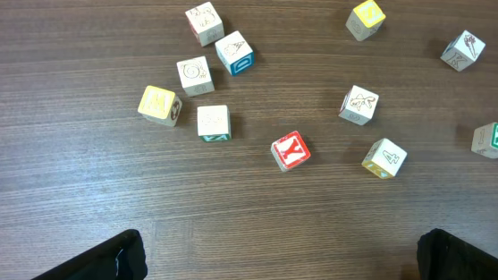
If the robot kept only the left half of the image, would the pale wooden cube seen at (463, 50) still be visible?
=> No.
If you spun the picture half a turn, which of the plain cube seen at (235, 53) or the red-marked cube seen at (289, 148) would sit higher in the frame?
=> The red-marked cube.
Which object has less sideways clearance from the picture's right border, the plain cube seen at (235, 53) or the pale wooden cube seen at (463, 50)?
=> The pale wooden cube.
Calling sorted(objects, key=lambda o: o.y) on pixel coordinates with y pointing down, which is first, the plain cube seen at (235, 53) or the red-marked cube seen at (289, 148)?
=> The plain cube.
